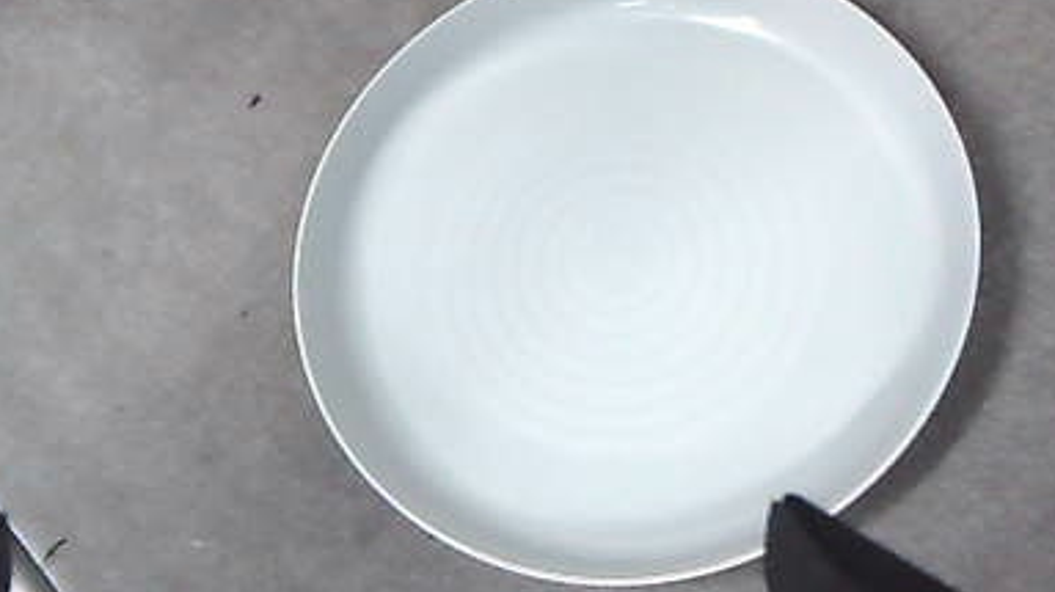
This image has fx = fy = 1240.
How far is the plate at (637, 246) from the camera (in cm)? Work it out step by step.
Actual size ~ 18.3 cm
Edge pixels: (335, 433), (938, 94)
Size in pixels = sqrt((938 - 335)**2 + (433 - 94)**2) = 692 px
Depth = focal length * actual size / size in pixels = 1240 * 18.3 / 692 = 32.8 cm
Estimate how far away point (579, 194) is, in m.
0.362
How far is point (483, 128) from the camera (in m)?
0.381
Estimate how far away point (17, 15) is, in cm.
47.7
